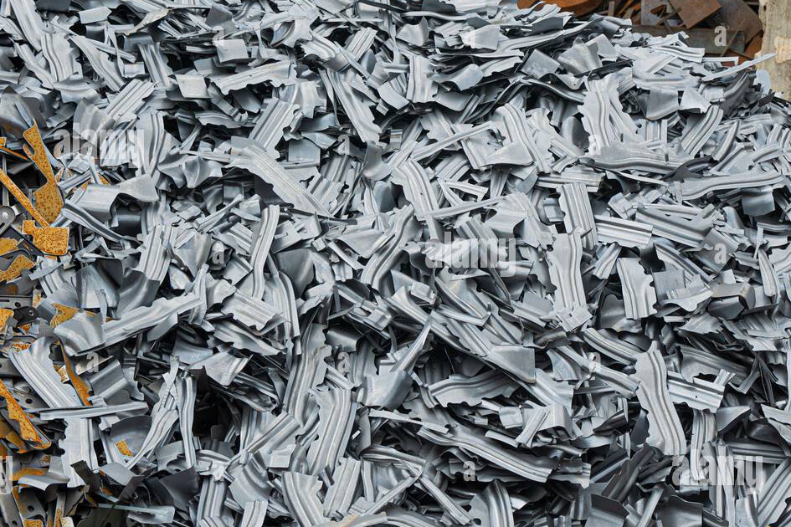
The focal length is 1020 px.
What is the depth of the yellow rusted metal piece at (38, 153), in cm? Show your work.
Edges: (26, 129), (54, 223)
True size: about 36.6 cm
Size in the image = sqrt((54 - 26)^2 + (223 - 129)^2) = 98 px
Depth = focal length * true size / size in the image = 1020 * 36.6 / 98 = 380.9 cm
